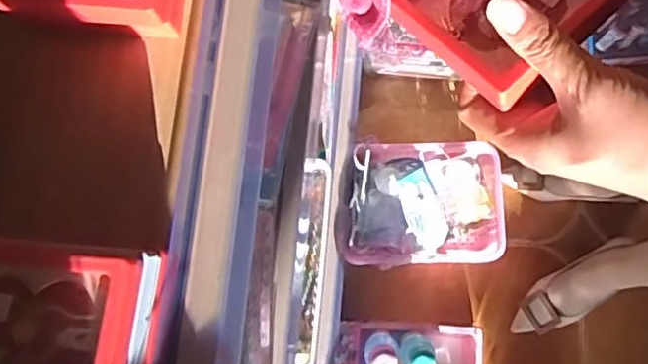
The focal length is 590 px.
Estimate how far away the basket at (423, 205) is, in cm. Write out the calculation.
Edge pixels: (344, 209), (503, 209)
True size ~ 27.1 cm
Size in the image = 503 - 344 = 159 px
Distance = focal length * true size / size in the image = 590 * 27.1 / 159 = 100.6 cm
